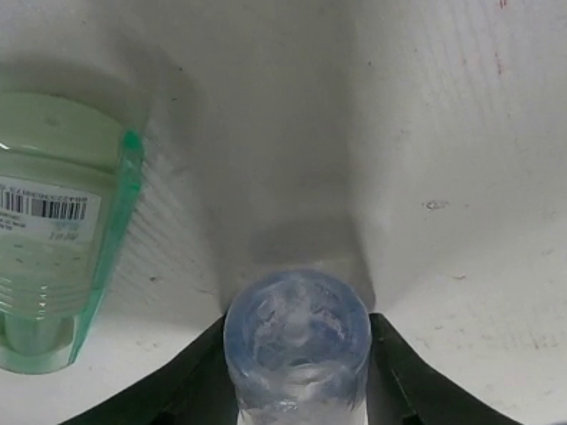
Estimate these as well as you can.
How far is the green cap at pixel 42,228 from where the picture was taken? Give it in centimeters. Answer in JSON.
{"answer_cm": 9.0}
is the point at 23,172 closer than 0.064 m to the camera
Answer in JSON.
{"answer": false}
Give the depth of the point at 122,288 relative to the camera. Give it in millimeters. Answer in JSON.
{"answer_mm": 131}
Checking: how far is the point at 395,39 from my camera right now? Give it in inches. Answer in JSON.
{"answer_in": 3.2}
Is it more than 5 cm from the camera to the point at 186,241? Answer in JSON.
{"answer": true}
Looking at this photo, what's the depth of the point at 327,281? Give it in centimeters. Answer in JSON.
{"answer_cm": 12.2}
